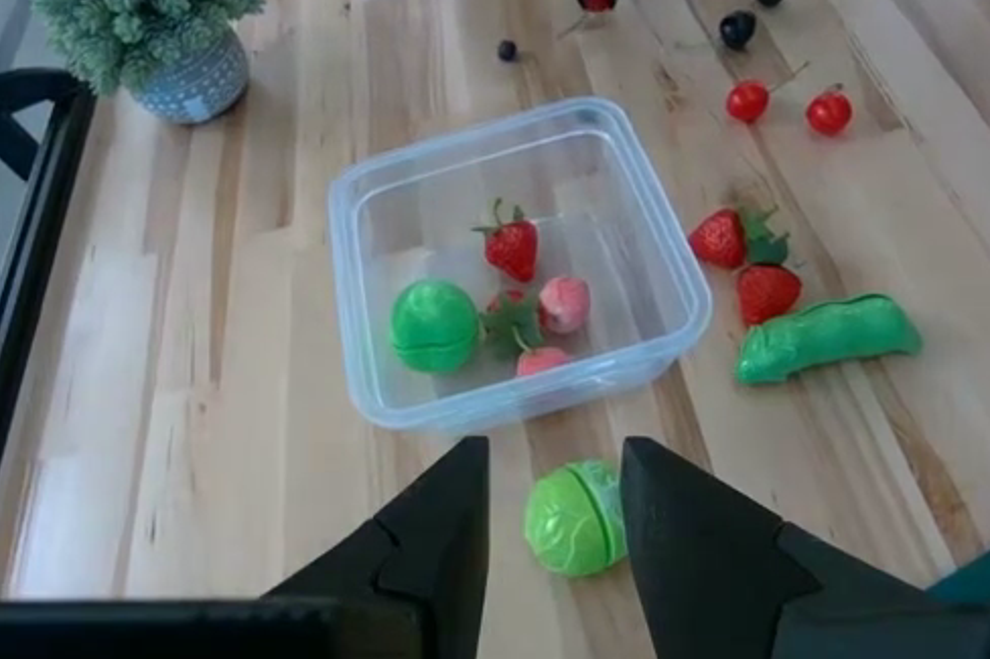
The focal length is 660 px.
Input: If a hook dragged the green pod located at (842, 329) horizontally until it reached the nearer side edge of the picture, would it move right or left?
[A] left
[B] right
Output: B
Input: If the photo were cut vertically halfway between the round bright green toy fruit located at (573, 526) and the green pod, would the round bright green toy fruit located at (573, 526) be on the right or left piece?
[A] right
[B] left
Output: B
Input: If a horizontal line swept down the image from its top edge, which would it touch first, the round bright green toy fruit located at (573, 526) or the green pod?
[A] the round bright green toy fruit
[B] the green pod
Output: B
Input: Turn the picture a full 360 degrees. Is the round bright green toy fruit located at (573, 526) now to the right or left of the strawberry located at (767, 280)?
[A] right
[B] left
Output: B
